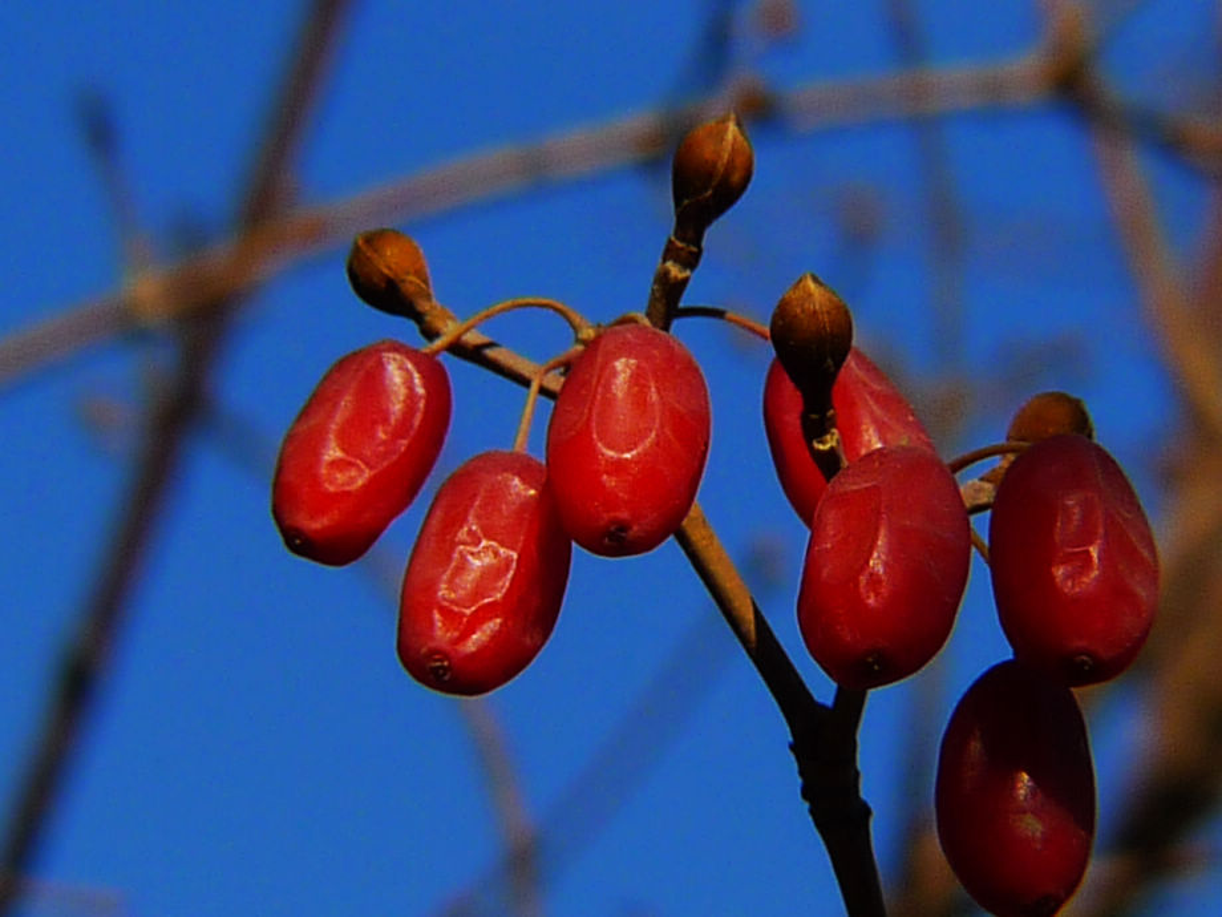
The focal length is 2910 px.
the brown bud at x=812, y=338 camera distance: 17.5 cm.
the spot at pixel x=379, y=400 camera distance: 19.6 cm.
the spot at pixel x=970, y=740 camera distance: 17.8 cm.
